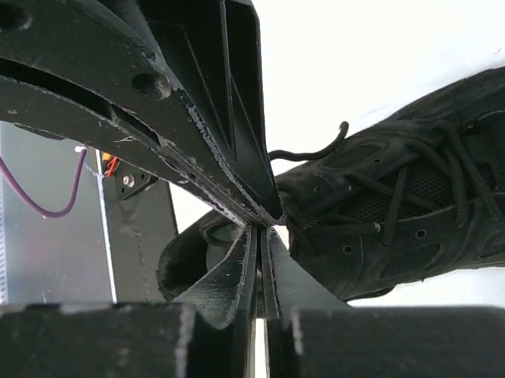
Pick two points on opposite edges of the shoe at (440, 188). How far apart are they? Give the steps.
True size ~ 8.8 cm
Opposite edges: (422, 98), (456, 268)
Apparent size = sqrt((456 - 422)**2 + (268 - 98)**2) = 173 px
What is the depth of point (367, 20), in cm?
28.4
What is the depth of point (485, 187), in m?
0.154
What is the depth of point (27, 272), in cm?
62.8
